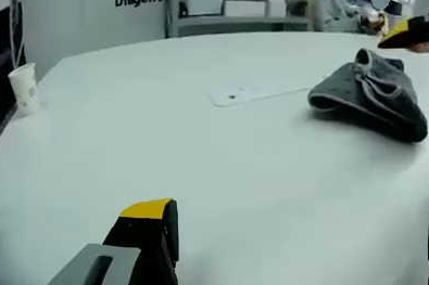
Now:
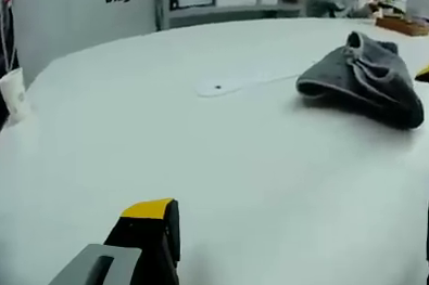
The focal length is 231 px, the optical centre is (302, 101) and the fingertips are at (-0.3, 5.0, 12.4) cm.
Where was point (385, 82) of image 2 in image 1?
[392, 97]
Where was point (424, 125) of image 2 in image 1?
[427, 139]
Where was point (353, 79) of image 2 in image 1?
[362, 94]
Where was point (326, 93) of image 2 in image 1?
[336, 107]
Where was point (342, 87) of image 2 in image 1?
[351, 101]
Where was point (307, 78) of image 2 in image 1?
[319, 92]
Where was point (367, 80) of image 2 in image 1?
[375, 96]
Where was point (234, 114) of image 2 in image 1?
[247, 124]
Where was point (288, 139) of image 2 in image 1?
[299, 150]
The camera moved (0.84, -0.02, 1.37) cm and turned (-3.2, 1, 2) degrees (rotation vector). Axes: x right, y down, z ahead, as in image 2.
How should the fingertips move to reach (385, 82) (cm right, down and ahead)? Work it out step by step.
Same point in image 1: (392, 97)
Lens distortion: small
With the camera's turn undone = (392, 97) rotated by (3.2, -1, -2) degrees = (387, 81)
Parallax in x = 387 - 385 = 2 px, too small to triangulate
Depth by eye ~ 26.0 cm
Right of the camera ~ 9.9 cm
Down from the camera ~ -2.4 cm
From the fingertips = (right, down, depth) - fingertips = (9.9, -2.4, 26.0) - (-0.3, 5.0, 12.4) = (10.2, -7.4, 13.6) cm
Would the fingertips close on that exact spot? no
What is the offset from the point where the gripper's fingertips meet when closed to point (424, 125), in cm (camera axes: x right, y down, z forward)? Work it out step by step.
Same point in image 1: (427, 139)
Lens distortion: too large to triangulate
Depth by eye ~ 30.9 cm
Right of the camera ~ 18.2 cm
Down from the camera ~ 3.5 cm
From the fingertips = (right, down, depth) - fingertips = (18.2, 3.5, 30.9) - (-0.3, 5.0, 12.4) = (18.5, -1.5, 18.5) cm
Would the fingertips close on that exact spot? no
